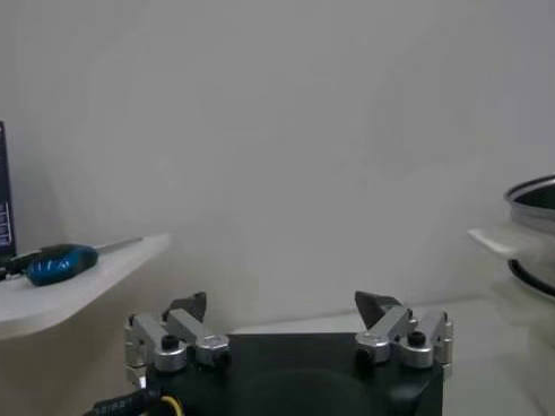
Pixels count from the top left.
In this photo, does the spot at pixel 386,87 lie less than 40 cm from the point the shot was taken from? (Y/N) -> N
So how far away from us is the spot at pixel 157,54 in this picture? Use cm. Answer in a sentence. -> From the lens, the spot at pixel 157,54 is about 65.8 cm away.
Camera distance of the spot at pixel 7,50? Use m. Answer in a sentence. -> Seen from the camera, the spot at pixel 7,50 lies at a depth of 0.687 m.
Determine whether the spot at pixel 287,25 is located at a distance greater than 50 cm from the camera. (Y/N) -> Y
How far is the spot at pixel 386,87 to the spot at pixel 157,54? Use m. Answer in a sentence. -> Going straight from the spot at pixel 386,87 to the spot at pixel 157,54 covers 0.404 m.
